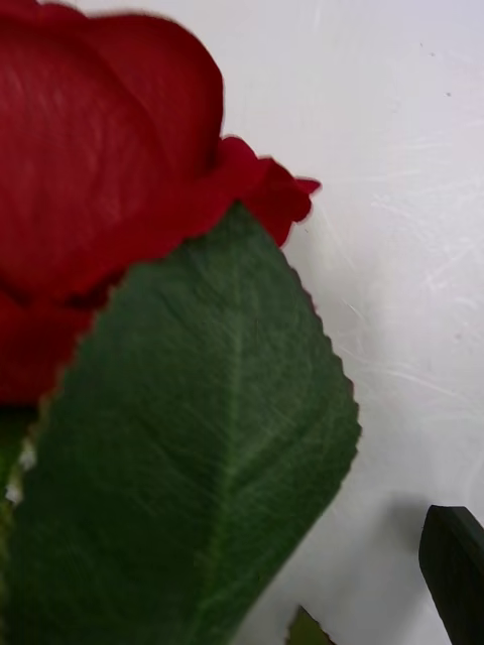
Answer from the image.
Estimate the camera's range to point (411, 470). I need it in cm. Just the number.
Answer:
10.2
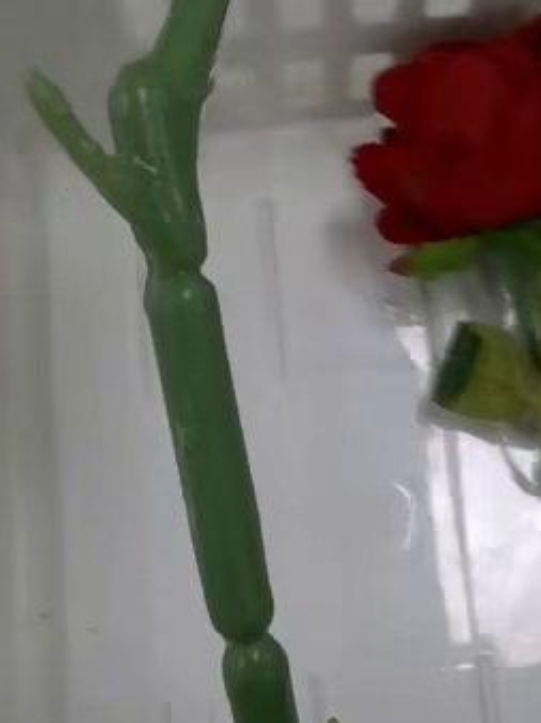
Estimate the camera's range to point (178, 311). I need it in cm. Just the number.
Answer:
7.0
